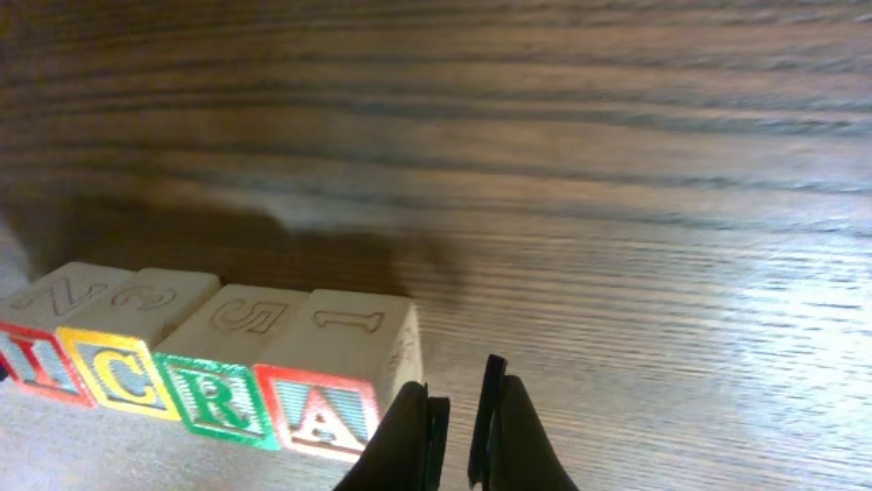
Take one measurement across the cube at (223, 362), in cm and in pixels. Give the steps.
Real size ≈ 4.2 cm
Edge pixels: (209, 435), (239, 285)
Apparent size = √((239 − 209)² + (435 − 285)²) = 153 px
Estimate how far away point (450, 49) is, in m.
0.09
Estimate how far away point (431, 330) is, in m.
0.12
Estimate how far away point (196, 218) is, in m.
0.13
